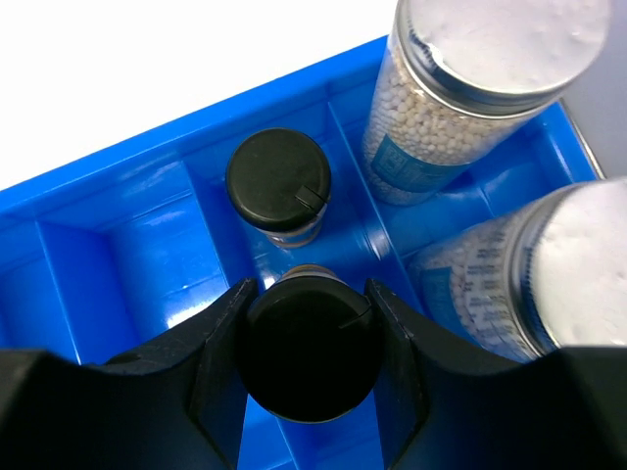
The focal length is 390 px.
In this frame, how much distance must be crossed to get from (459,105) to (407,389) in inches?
3.22

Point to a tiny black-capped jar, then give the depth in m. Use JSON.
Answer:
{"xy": [312, 343], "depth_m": 0.102}

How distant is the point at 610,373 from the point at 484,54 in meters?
0.10

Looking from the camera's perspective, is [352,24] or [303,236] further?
[352,24]

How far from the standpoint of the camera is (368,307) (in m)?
0.11

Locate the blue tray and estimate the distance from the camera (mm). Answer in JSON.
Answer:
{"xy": [118, 191], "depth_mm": 202}

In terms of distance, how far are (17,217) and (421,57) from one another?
19.4cm

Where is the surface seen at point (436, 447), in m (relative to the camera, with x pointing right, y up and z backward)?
(0.021, -0.036, -0.064)

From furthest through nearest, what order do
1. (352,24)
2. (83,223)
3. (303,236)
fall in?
(352,24), (83,223), (303,236)

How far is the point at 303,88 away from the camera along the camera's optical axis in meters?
0.18

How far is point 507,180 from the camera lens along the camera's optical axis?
0.715ft

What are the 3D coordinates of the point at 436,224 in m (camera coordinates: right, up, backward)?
(0.081, 0.006, -0.248)

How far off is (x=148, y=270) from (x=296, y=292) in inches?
7.01

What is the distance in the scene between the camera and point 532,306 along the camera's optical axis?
9.9cm

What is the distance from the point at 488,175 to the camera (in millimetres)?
242

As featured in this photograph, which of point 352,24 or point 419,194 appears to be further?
point 352,24

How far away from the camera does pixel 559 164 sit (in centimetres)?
17.2

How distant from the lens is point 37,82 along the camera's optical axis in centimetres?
27.1

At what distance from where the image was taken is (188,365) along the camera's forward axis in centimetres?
7.1
